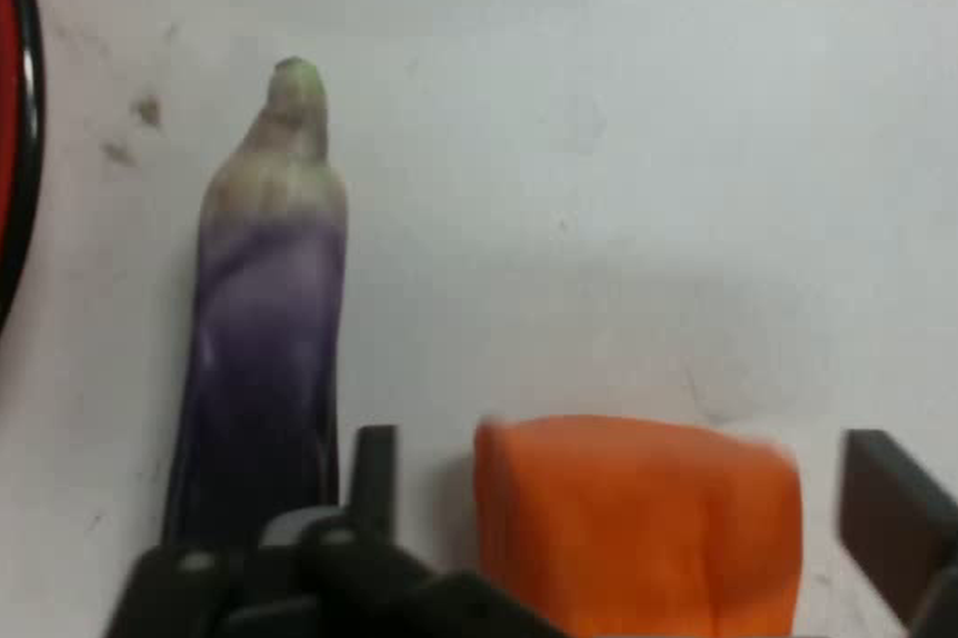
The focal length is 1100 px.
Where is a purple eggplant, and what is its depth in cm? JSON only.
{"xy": [257, 455], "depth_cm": 21.1}
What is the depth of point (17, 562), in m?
0.234
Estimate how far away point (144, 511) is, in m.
0.235
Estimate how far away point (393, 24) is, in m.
0.250
